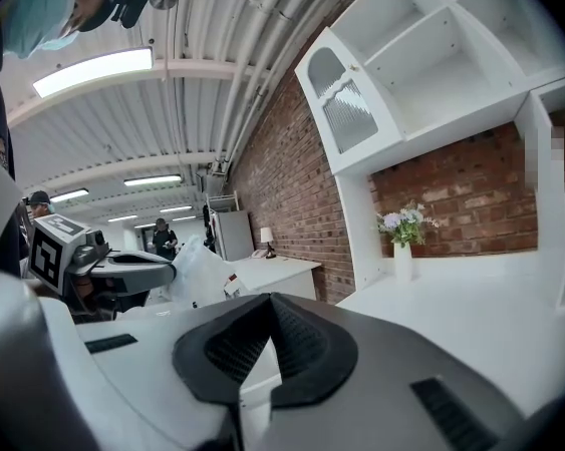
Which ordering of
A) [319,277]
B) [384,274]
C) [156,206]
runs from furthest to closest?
[156,206] → [319,277] → [384,274]

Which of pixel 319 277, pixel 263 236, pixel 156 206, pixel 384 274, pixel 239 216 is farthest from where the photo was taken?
pixel 156 206

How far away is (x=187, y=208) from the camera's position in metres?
4.33

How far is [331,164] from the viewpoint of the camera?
0.60 m

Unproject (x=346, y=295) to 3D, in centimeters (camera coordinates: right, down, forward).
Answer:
(49.2, 53.1, 106.7)

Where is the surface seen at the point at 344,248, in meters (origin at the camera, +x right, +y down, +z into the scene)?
(0.436, 0.159, 1.028)

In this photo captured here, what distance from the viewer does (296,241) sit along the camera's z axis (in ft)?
5.01

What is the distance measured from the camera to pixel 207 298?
0.576 feet

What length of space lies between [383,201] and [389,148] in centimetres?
40.2

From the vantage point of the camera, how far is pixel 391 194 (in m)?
0.68

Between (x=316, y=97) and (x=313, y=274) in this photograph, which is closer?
(x=316, y=97)

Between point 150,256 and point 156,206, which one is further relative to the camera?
point 156,206

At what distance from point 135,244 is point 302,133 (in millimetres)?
5910

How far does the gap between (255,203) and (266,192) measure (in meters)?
0.46

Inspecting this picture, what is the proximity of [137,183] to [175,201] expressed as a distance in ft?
6.30

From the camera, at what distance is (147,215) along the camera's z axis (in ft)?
12.45

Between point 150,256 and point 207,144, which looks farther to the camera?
point 207,144

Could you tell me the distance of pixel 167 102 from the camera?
130.3cm

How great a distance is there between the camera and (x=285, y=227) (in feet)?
5.44

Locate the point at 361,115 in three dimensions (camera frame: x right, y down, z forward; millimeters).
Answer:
(288, -383, 434)

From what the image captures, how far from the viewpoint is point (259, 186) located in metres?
2.08

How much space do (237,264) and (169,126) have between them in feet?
7.79

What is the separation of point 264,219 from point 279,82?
1695 millimetres
